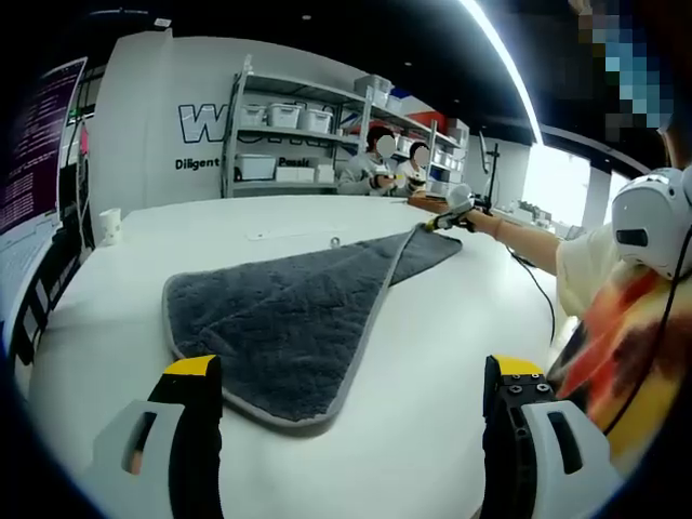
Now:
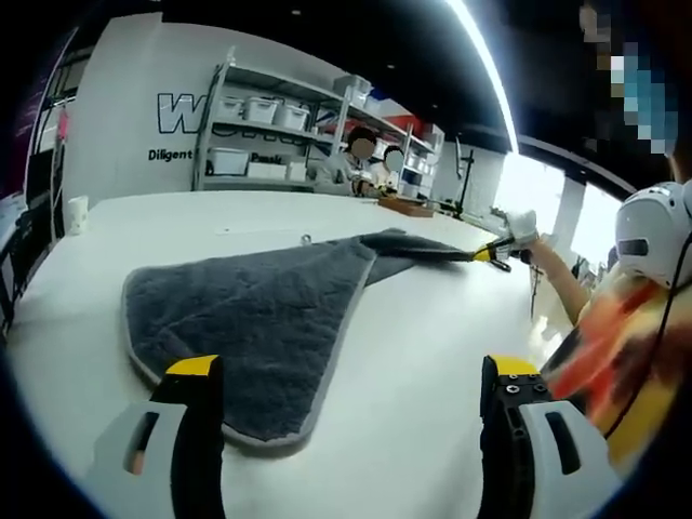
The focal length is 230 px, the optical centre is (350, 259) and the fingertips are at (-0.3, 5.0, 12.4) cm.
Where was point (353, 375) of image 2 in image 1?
[379, 369]
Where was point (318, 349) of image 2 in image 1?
[345, 343]
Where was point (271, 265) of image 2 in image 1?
[303, 268]
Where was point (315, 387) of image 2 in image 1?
[342, 376]
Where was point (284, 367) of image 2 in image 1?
[315, 359]
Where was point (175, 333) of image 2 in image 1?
[216, 332]
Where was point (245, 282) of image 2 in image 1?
[280, 285]
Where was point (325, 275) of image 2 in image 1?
[354, 275]
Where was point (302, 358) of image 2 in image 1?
[331, 351]
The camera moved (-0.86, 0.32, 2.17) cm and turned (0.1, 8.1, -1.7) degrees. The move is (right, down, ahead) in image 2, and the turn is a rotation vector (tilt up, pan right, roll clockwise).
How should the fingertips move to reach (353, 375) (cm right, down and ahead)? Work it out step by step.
Match in image 1: (379, 369)
Lens distortion: too large to triangulate
Depth ≈ 19.4 cm
Right of the camera ≈ 0.2 cm
Down from the camera ≈ 10.8 cm
From the fingertips = (right, down, depth) - fingertips = (0.2, 10.8, 19.4) - (-0.3, 5.0, 12.4) = (0.5, 5.8, 7.0) cm
Between the fingers? no
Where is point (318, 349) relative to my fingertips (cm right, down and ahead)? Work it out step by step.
Match in image 1: (345, 343)
Lens distortion: small
With the camera's turn undone = (345, 343) rotated by (-0.1, -8.1, 1.7) degrees = (310, 344)
Parallax in x = 310 - 318 = -8 px, too small to triangulate
Depth ≈ 20.6 cm
Right of the camera ≈ -3.1 cm
Down from the camera ≈ 8.7 cm
From the fingertips = (right, down, depth) - fingertips = (-3.1, 8.7, 20.6) - (-0.3, 5.0, 12.4) = (-2.8, 3.7, 8.2) cm
Between the fingers? no
